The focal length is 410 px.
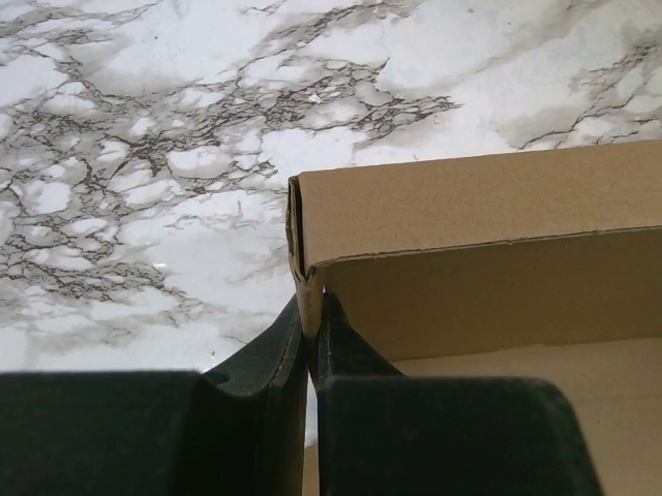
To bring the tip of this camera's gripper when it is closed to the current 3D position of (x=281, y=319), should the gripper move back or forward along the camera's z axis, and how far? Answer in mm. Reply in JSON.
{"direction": "back", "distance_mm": 34}

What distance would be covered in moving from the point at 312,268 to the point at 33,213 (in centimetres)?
22.8

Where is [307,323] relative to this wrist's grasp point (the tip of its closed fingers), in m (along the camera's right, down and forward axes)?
(-0.001, 0.000, -0.041)

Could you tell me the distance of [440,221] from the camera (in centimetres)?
10.0

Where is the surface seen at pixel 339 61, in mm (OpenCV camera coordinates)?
(4, -128, 269)

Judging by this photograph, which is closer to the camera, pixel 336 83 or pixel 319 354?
pixel 319 354

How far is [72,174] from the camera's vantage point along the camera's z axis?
248 millimetres

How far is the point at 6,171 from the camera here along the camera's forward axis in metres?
0.250

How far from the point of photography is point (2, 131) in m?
0.260

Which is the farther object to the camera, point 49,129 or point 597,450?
point 49,129

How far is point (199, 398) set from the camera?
0.116 feet

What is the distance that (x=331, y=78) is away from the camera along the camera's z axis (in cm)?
26.4

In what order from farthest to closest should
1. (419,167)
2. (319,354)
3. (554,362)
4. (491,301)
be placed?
(554,362), (491,301), (419,167), (319,354)

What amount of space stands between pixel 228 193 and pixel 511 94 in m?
0.188

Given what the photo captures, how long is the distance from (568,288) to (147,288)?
0.684 ft

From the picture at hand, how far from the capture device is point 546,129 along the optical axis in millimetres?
247

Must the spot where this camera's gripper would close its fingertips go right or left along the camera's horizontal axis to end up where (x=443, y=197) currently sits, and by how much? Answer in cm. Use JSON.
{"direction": "right", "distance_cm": 3.4}

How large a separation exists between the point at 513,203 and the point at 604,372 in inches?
5.91

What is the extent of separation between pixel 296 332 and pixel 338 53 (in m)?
0.228

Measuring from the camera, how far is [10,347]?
0.214 meters

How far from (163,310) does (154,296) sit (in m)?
0.010

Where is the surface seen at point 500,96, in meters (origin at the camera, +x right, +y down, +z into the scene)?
(0.106, -0.099, 0.256)

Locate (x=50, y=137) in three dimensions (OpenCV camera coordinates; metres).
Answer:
(-0.182, -0.074, 0.257)

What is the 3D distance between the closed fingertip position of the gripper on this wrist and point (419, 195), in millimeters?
63

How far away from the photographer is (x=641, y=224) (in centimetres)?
9.8

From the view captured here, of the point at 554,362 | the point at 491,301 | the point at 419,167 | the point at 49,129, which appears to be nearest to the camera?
the point at 419,167
